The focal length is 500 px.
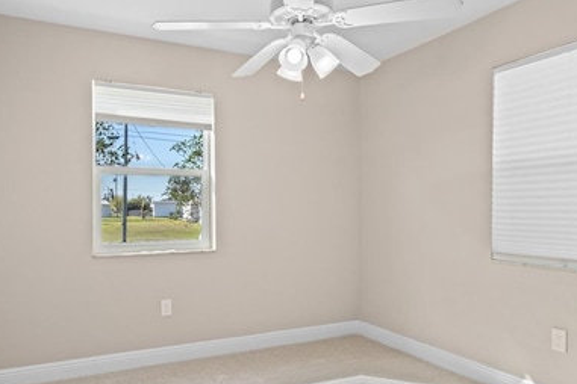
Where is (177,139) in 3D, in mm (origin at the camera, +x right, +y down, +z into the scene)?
(-866, -403, 3888)

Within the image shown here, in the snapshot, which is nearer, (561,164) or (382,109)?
(561,164)

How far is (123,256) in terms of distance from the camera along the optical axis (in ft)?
11.7

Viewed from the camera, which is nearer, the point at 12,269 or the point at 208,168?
the point at 12,269

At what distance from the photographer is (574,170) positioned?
9.56ft

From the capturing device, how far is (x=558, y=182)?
2998 millimetres

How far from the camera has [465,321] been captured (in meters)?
3.52

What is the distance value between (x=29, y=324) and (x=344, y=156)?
2840 mm

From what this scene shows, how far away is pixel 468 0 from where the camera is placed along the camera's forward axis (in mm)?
3195

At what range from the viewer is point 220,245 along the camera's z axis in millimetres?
3947

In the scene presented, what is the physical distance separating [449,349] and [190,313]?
1.92m

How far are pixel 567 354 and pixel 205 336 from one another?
2.41m

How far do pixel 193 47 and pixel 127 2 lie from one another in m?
0.82

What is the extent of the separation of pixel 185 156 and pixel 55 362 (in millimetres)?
1743

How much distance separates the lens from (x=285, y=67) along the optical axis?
8.43ft

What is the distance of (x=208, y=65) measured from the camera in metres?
3.93

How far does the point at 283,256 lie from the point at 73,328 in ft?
5.69

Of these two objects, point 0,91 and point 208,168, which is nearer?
point 0,91

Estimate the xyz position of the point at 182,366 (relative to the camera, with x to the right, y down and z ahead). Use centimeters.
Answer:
(-78, 127, 358)

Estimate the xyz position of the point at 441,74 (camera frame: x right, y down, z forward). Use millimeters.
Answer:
(1098, -845, 3762)

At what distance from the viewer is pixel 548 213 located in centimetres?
304
